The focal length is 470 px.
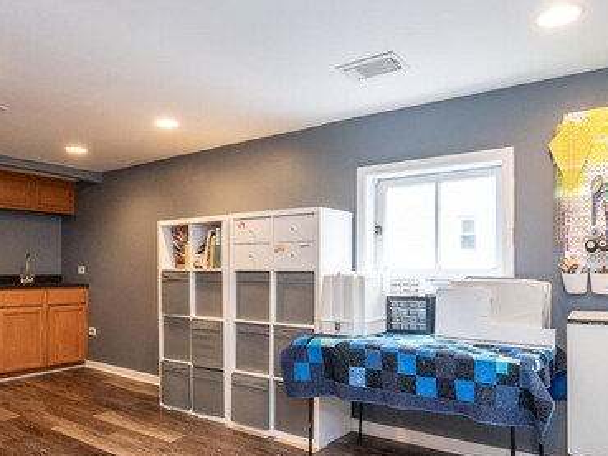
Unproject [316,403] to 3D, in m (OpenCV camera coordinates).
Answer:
(0.08, 1.15, 2.95)

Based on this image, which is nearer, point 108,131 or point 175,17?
point 175,17

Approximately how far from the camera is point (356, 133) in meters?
3.53

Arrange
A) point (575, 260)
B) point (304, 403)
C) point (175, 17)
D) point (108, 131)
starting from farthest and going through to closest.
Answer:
point (108, 131) > point (304, 403) > point (575, 260) > point (175, 17)

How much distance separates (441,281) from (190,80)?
203 centimetres

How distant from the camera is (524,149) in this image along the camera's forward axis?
2.84 meters

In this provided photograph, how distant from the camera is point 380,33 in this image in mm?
2332

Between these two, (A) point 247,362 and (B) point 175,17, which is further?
(A) point 247,362

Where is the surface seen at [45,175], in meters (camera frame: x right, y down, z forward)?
(-2.77, -0.54, 5.19)

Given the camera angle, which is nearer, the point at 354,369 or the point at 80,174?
the point at 354,369

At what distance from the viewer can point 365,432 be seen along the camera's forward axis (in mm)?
3239

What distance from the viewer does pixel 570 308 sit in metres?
2.60

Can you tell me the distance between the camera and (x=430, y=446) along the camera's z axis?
297cm

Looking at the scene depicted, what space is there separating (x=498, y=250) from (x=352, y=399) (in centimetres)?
131

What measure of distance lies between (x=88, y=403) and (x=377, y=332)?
269 cm

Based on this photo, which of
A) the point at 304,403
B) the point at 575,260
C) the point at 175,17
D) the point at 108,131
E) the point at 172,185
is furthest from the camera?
the point at 172,185

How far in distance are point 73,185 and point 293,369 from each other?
13.8ft

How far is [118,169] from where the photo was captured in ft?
17.5

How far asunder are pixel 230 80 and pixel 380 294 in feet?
5.32

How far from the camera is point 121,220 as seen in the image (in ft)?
17.1

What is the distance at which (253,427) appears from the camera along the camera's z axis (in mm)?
3289

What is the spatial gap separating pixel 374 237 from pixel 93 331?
3.70 metres

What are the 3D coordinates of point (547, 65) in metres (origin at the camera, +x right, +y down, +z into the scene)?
(1.33, -0.88, 2.62)
